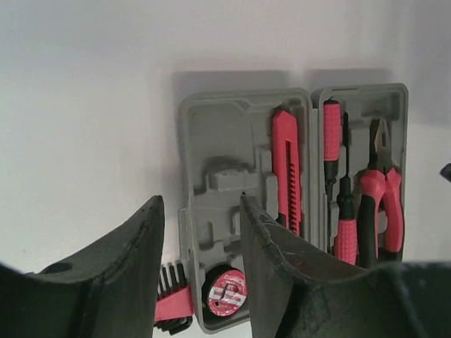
The tool case at pixel (225, 126) is to the right of the end effector, true?
yes
Closer to the jaws, the thick red-handled screwdriver at pixel (332, 109) or is it the thin red-handled screwdriver at pixel (345, 244)?
The thick red-handled screwdriver is nearer.
Which side of the fingers is the pliers at pixel (381, 179) on, and how far over (inches)?
Around 7.1 inches right.
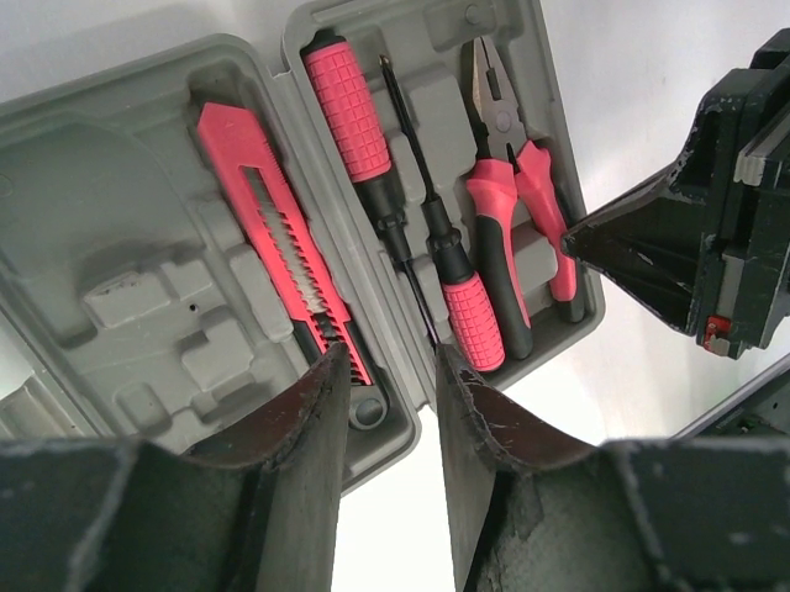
The thin red-handled screwdriver at pixel (473, 320) is to the right of the end effector, true?
yes
Which side of the fingers is the thick red-handled screwdriver at pixel (341, 89) on, and how far over (inches)?
Around 0.8 inches left.
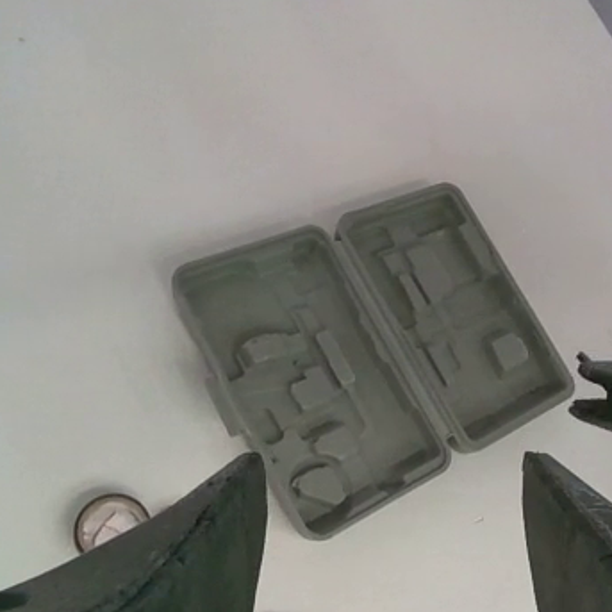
Which side of the fingers is the grey case at pixel (384, 347) on, and how far over (inches)?
Around 0.4 inches left.
